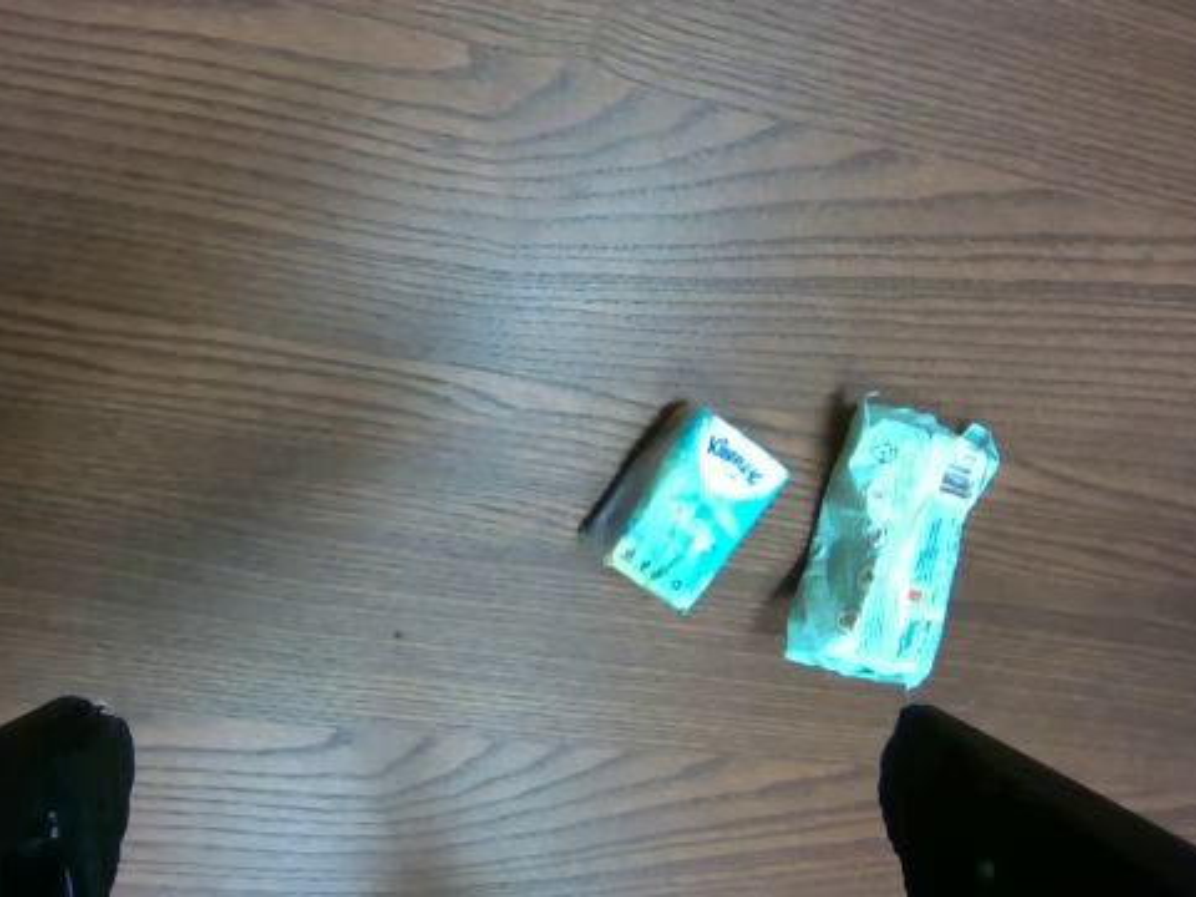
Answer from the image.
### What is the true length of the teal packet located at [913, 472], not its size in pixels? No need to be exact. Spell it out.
Eleven centimetres.

